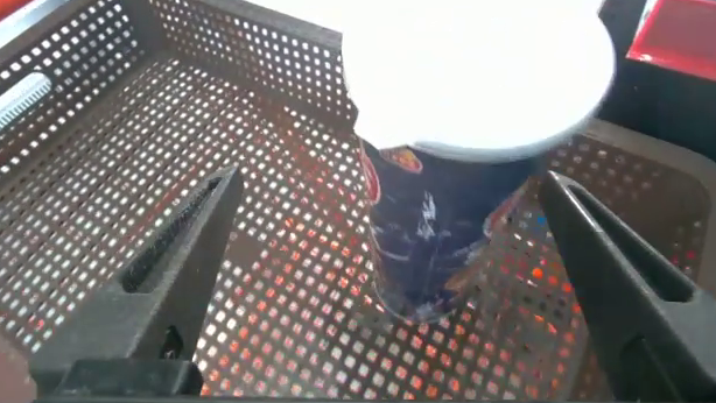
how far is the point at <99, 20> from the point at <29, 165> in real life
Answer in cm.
roughly 14 centimeters
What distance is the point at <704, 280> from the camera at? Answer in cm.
roughly 21 centimeters
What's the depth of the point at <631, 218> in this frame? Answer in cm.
roughly 28 centimeters
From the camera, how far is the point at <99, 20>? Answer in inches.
roughly 14 inches
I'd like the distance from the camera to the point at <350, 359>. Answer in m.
roughly 0.28 meters
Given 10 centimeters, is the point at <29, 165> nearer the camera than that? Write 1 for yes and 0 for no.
0
